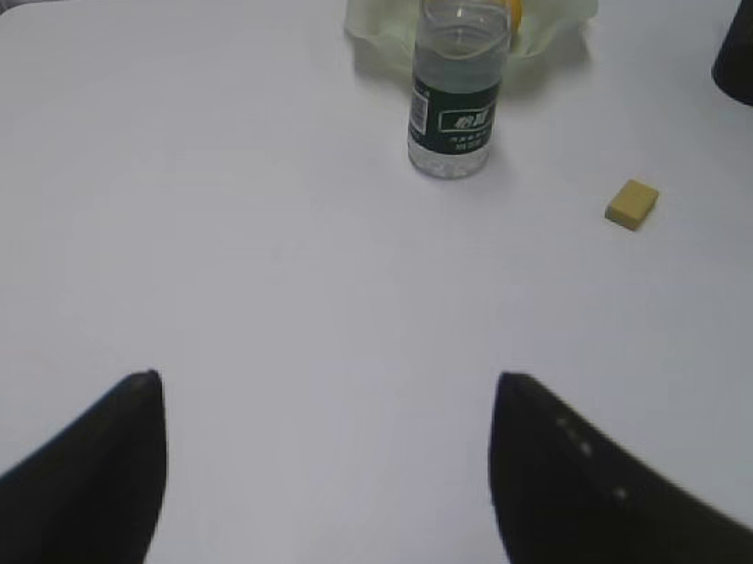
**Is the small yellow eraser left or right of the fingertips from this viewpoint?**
Right

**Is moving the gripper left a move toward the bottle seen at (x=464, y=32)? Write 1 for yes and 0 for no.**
0

